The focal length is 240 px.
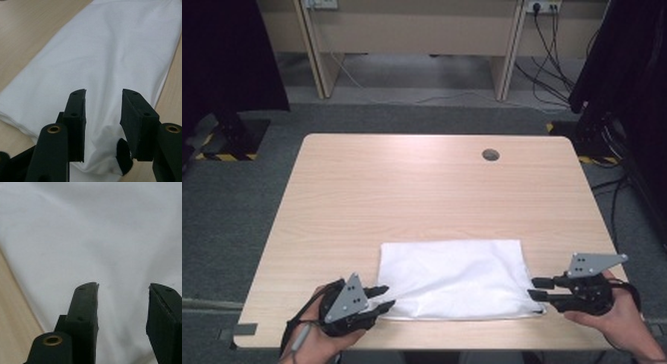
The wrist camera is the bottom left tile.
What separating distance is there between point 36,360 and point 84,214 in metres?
0.166

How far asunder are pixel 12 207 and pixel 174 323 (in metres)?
0.205

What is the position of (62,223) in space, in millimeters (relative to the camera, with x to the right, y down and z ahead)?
(-24, -42, 208)

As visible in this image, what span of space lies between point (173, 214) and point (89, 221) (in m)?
0.068

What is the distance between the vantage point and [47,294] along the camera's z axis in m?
0.168

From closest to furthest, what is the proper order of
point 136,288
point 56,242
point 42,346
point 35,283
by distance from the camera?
point 42,346 < point 136,288 < point 35,283 < point 56,242

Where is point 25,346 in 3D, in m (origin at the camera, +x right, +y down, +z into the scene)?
(-0.044, 0.049, 0.159)

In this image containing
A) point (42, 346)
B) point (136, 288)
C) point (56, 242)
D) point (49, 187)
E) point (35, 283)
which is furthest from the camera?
point (49, 187)

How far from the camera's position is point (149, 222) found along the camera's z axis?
18.4 centimetres

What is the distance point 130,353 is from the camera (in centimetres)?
11.6

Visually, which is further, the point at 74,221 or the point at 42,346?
the point at 74,221

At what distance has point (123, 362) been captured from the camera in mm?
112

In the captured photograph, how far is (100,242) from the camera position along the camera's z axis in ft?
0.613

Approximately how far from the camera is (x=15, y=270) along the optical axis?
18.9 centimetres

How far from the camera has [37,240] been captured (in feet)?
0.660

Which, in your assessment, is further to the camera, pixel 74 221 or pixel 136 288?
pixel 74 221

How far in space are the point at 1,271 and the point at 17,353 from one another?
0.247 feet

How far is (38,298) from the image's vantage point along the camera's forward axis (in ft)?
0.551

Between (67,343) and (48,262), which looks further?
(48,262)

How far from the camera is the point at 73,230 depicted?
0.201 metres

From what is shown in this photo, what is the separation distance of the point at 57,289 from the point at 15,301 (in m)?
0.037

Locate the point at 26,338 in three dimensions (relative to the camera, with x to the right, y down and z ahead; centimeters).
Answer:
(-4.4, 4.5, 16.2)
